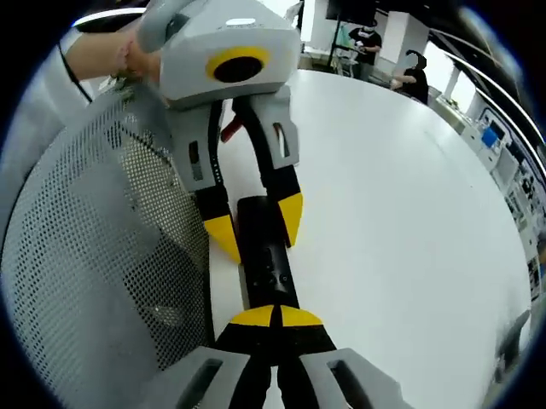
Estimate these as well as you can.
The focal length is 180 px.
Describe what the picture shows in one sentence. Two grippers with yellow-tipped jaws are at either end of a slim black object above a white table, next to a grey mesh container, with people in the background.
how far point (x=203, y=122) from the remote at (x=266, y=256) approximately 11.1 centimetres
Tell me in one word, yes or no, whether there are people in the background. Yes
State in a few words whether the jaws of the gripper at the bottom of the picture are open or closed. Closed or nearly closed
